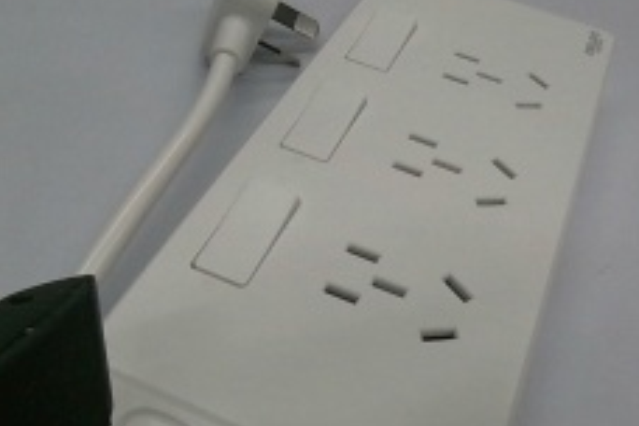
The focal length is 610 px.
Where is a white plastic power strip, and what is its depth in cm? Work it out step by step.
Position in the image: (323, 326)
Edges: (159, 255), (522, 371)
Apparent size = √((522 - 159)² + (371 - 255)²) = 381 px
True size ≈ 8.4 cm
Depth = focal length × true size / apparent size = 610 × 8.4 / 381 = 13.4 cm
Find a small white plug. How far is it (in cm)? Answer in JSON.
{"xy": [248, 4], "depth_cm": 19.0}
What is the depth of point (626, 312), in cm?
17.2
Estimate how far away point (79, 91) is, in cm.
20.0
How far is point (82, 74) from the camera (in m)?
0.205
